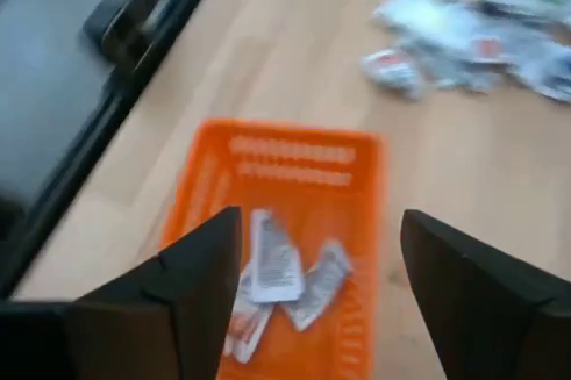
The small packet located at <389, 67> and the white packet located at <329, 271>: which is further from the camera?
[a] the white packet
[b] the small packet
b
Estimate the actual length of the small packet located at <389, 67>.
[a] 2.9 cm
[b] 5.1 cm
b
How far is the small packet located at <389, 67> away from the white packet located at <329, 271>?
[a] 30.9 cm
[b] 16.9 cm
b
